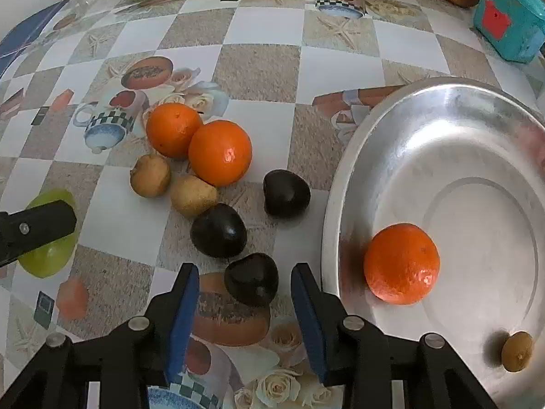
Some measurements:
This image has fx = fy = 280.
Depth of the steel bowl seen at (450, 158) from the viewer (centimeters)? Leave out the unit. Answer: 14.7
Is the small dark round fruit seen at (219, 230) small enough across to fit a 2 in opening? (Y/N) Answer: Y
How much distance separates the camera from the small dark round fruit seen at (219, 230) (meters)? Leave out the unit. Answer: 0.135
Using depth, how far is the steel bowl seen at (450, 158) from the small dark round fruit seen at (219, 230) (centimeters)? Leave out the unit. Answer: 15.4
